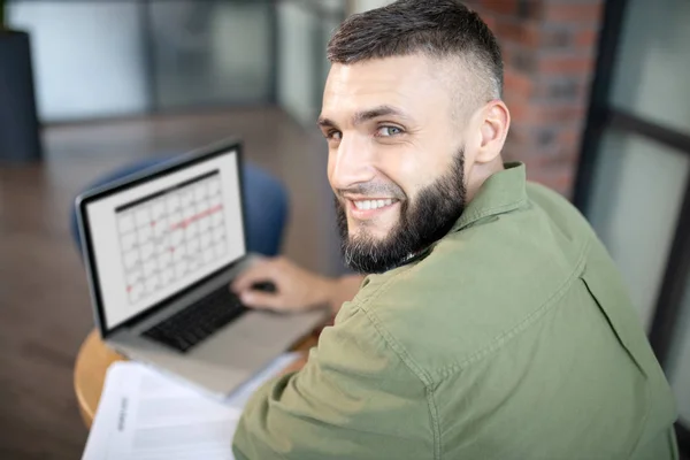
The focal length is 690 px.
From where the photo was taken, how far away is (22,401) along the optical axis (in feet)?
7.77

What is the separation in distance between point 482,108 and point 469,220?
0.60 ft

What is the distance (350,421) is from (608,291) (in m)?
0.48

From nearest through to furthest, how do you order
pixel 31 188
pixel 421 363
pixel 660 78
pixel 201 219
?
pixel 421 363
pixel 201 219
pixel 660 78
pixel 31 188

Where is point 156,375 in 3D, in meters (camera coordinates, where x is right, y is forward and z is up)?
(-0.36, 1.31, -0.28)

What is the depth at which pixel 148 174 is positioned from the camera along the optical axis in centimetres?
131

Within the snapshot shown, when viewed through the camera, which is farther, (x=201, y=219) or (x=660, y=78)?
(x=660, y=78)

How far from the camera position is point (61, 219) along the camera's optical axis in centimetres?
368

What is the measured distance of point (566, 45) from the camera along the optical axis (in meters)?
2.17

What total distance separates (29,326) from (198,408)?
1.84 m

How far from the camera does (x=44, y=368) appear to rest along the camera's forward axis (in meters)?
2.54

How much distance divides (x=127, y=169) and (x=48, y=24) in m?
3.45

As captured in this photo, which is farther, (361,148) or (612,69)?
(612,69)

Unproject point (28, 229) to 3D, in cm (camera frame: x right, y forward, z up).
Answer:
(-163, 354, 0)

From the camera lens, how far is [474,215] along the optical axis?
0.98m

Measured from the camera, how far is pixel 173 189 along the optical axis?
137 centimetres

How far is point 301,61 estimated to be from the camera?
200 inches

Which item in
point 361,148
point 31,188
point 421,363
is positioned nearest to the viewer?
point 421,363

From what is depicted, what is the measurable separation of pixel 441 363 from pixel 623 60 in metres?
1.70

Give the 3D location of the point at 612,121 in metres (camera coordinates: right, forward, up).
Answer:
(0.87, 2.25, 0.36)

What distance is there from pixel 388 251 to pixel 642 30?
1478mm

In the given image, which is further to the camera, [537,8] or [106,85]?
[106,85]

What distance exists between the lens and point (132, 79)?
5266 mm
